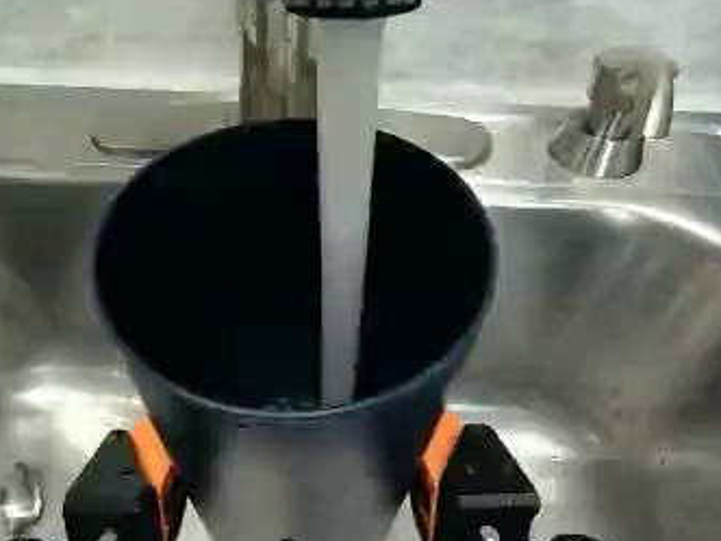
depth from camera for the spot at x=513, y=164 34.0 centimeters, roughly.
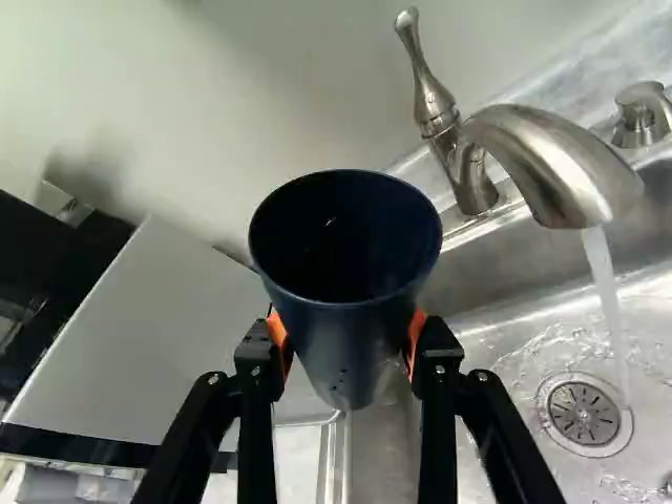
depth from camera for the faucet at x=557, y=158 14.0 centimeters, roughly.
